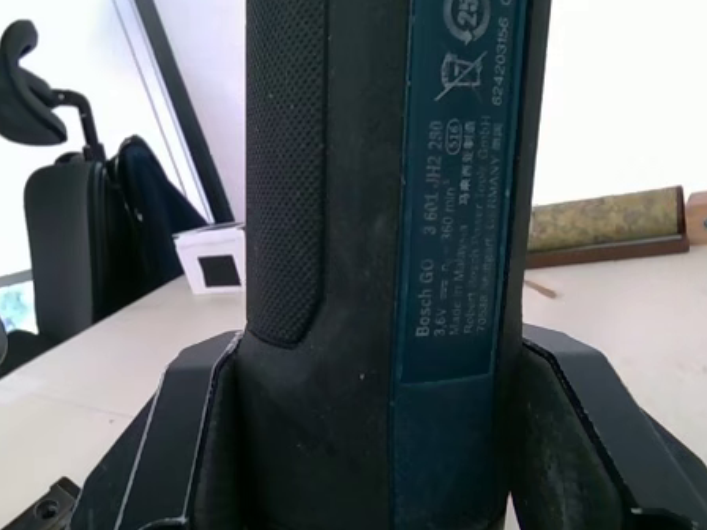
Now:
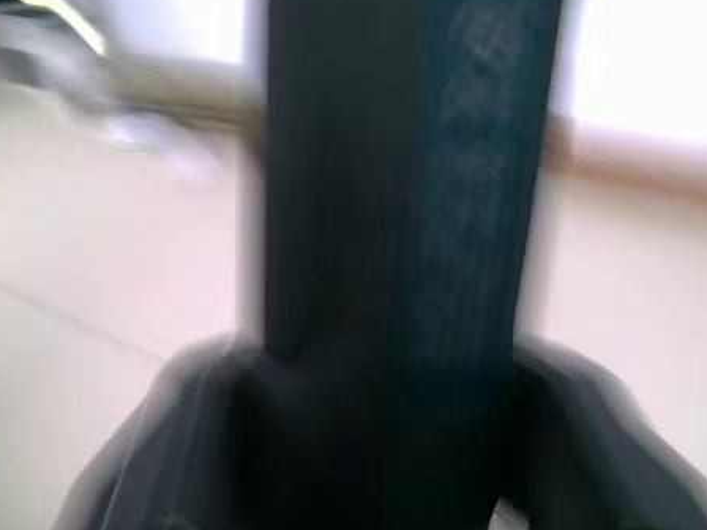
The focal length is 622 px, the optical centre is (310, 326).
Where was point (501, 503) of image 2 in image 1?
on the gripper
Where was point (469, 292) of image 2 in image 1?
on the gripper
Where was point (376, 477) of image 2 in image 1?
moved
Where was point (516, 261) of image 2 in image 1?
on the gripper
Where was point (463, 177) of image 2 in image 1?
on the gripper
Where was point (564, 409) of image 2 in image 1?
on the gripper
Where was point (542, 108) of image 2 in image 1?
on the gripper
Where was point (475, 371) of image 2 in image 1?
on the gripper
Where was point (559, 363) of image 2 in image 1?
on the gripper
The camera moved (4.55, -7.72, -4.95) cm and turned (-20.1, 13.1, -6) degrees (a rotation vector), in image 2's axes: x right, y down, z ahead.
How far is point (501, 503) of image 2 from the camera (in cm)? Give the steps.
Same point in image 1: it moves with the camera, so can't triangulate
Estimated depth ≈ 8.3 cm
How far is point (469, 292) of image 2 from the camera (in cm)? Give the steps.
Same point in image 1: it moves with the camera, so can't triangulate
Estimated depth ≈ 6.7 cm
